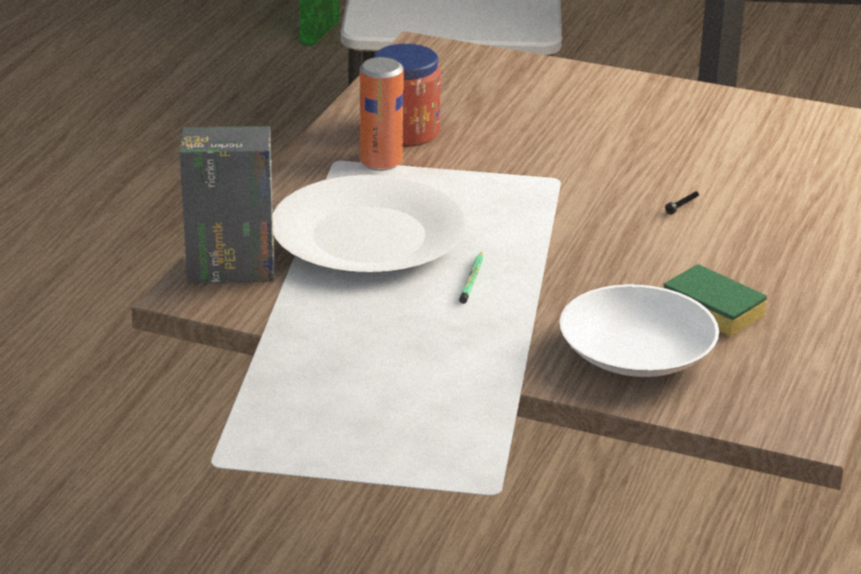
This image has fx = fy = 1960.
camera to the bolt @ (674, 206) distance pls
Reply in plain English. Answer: Looking through the camera, the bolt @ (674, 206) is about 7.7 ft away.
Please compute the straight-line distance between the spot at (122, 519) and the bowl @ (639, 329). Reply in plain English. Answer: Measured in 3D, the distance from the spot at (122, 519) to the bowl @ (639, 329) is 4.6 ft.
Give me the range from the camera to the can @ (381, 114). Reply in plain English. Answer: Measured from the camera, the can @ (381, 114) is 7.9 ft away.
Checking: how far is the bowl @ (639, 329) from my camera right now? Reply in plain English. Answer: The scene depth at the bowl @ (639, 329) is 7.0 ft.
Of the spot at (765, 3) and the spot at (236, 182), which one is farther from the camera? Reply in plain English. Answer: Of the spot at (236, 182) and the spot at (765, 3), the camera is farther from the spot at (765, 3).
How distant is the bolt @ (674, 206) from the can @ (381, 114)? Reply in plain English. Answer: The straight-line distance between the can @ (381, 114) and the bolt @ (674, 206) is 1.2 ft.
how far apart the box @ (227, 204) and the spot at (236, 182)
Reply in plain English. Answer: distance from the box @ (227, 204) to the spot at (236, 182) is roughly 0.1 ft
